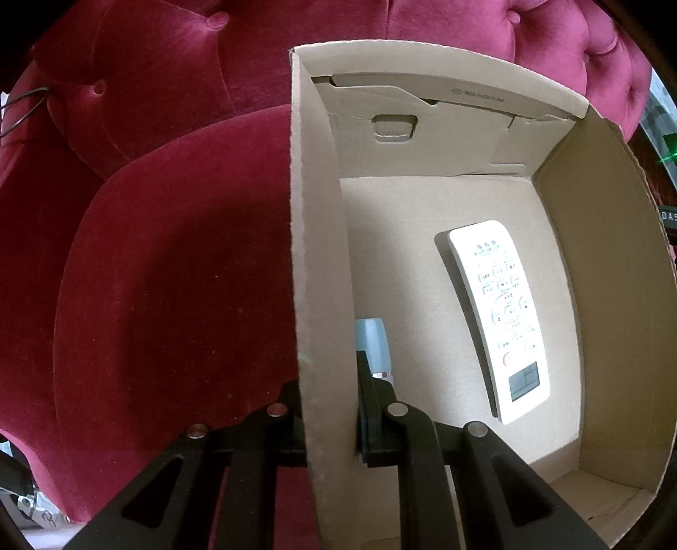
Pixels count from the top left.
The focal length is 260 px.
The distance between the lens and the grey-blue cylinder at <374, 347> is 13.9 centimetres.
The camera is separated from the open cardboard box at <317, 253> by 6.9 centimetres.
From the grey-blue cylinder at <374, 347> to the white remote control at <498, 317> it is 8.0 centimetres.
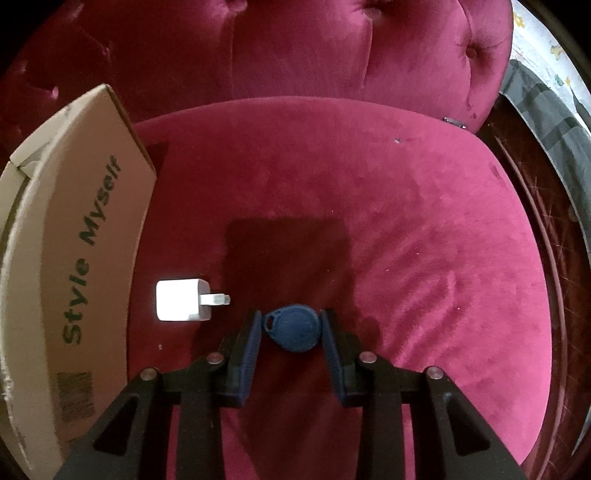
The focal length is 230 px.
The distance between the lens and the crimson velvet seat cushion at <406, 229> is 17.2 centimetres.
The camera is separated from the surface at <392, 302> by 15.3 centimetres.
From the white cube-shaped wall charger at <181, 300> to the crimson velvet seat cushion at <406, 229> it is 17.6 centimetres.
